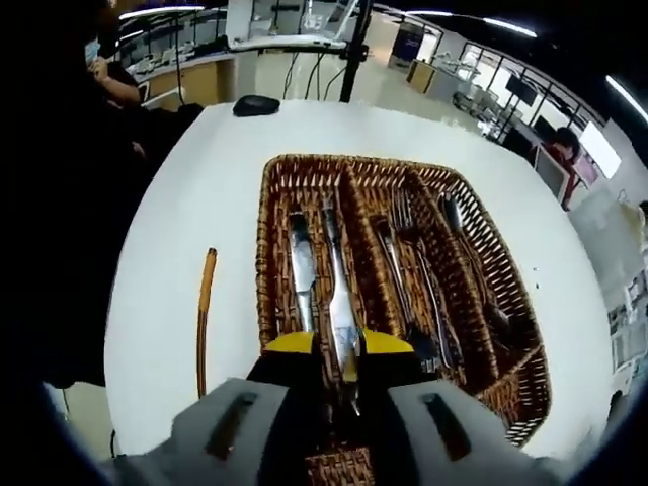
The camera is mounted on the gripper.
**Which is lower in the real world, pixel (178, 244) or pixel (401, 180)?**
pixel (178, 244)

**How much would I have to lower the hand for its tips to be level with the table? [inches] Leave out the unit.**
2

